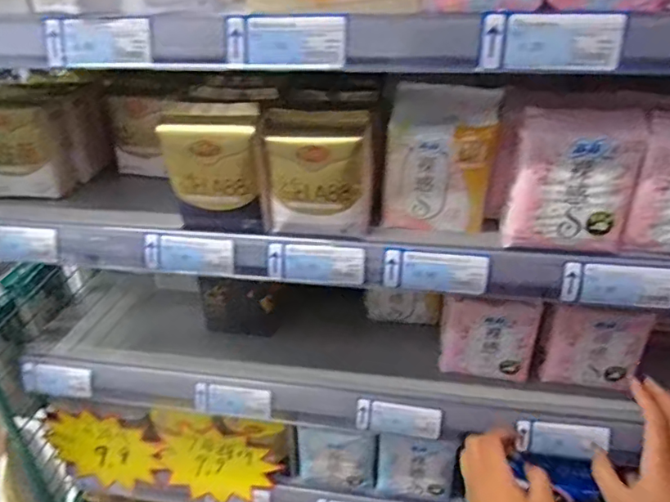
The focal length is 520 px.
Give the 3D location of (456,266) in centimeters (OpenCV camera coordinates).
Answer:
(11.2, 1.5, 49.3)

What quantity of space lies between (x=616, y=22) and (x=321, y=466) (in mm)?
581

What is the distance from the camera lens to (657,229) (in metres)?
0.467

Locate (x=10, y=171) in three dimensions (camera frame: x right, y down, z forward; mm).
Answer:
(-363, -89, 564)

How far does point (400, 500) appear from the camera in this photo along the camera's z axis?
70.5 centimetres

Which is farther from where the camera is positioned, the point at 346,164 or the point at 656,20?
the point at 346,164

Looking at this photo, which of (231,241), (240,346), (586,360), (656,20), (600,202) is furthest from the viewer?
(240,346)

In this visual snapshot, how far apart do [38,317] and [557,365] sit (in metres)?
0.669

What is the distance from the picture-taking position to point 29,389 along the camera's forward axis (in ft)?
2.134

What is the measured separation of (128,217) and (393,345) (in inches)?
14.71

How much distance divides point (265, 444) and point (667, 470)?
44.9 cm

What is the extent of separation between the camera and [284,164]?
0.463 meters

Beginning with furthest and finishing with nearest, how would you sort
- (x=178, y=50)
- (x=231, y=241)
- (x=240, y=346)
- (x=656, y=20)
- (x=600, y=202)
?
(x=240, y=346) → (x=231, y=241) → (x=600, y=202) → (x=178, y=50) → (x=656, y=20)

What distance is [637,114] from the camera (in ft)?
1.447

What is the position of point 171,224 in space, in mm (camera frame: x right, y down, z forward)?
(-167, -27, 525)

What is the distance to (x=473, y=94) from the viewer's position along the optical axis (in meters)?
0.478

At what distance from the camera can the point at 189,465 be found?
2.368ft

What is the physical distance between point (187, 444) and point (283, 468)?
0.135 metres

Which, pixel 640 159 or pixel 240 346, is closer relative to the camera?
pixel 640 159

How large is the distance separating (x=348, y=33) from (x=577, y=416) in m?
0.472

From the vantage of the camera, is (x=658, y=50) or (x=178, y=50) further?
(x=178, y=50)

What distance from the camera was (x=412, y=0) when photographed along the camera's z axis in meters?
0.386

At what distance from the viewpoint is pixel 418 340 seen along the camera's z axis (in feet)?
2.318
